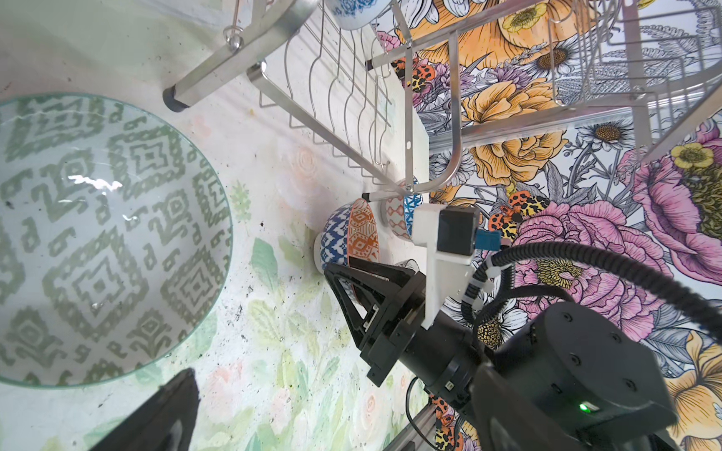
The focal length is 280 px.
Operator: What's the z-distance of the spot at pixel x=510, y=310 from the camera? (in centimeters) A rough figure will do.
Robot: Roughly 78 cm from the viewpoint.
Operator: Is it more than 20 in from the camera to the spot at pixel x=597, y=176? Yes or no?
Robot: yes
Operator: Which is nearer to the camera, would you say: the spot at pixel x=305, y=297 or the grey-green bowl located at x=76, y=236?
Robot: The grey-green bowl located at x=76, y=236 is closer.
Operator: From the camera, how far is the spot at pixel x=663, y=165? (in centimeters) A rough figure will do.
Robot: About 70 cm from the camera.
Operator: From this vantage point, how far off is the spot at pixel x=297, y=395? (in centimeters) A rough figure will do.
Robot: Looks like 30 cm.
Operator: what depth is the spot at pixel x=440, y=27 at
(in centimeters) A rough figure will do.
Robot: It's 57 cm away.
